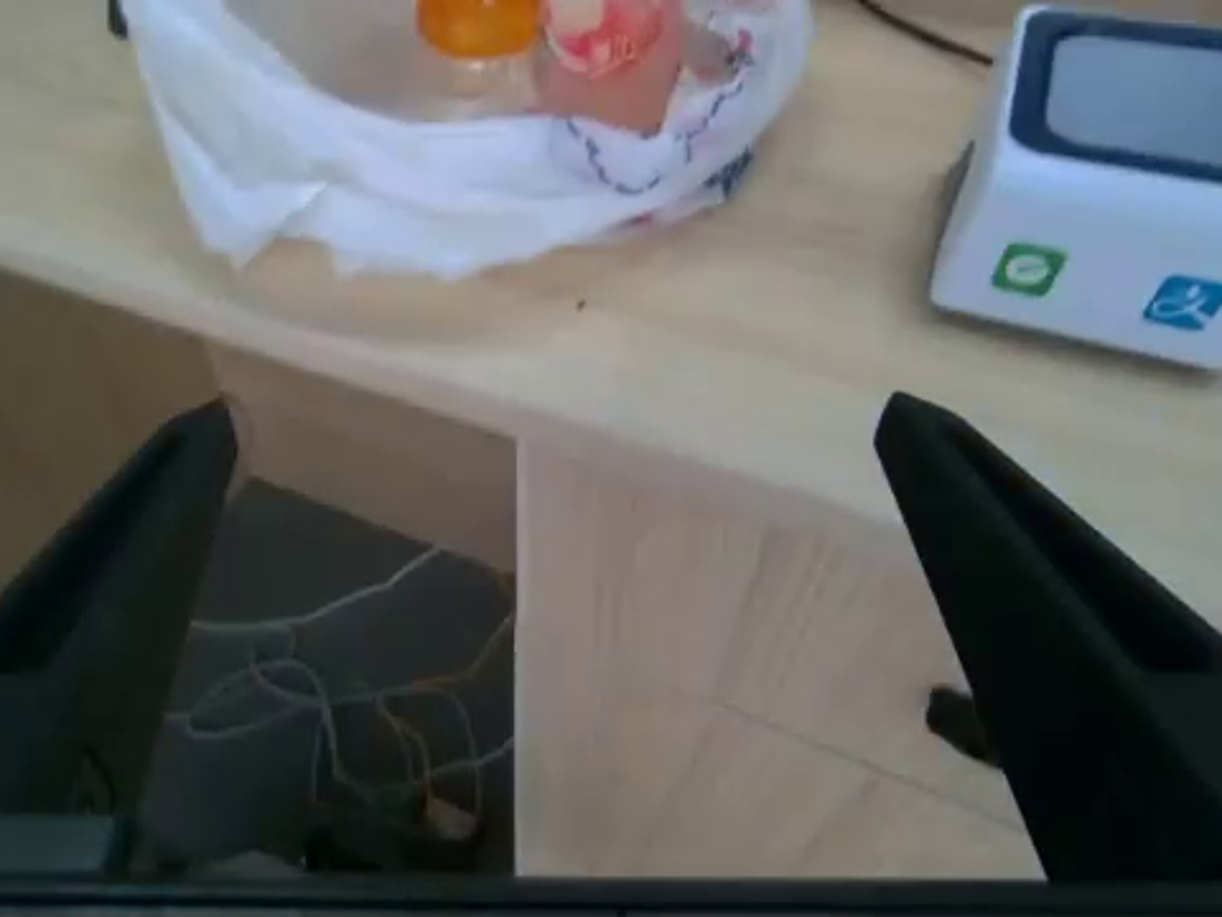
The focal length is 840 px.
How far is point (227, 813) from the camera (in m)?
1.162
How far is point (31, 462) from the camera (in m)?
1.058
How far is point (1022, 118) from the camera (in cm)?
28.0
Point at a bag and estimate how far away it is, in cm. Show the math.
Location: (444, 199)
Endpoints: (164, 138), (754, 138)
Size in pixels = 754 - 164 = 590 px
Real size: about 22.9 cm
Distance from the camera = focal length * real size / size in pixels = 840 * 22.9 / 590 = 32.6 cm
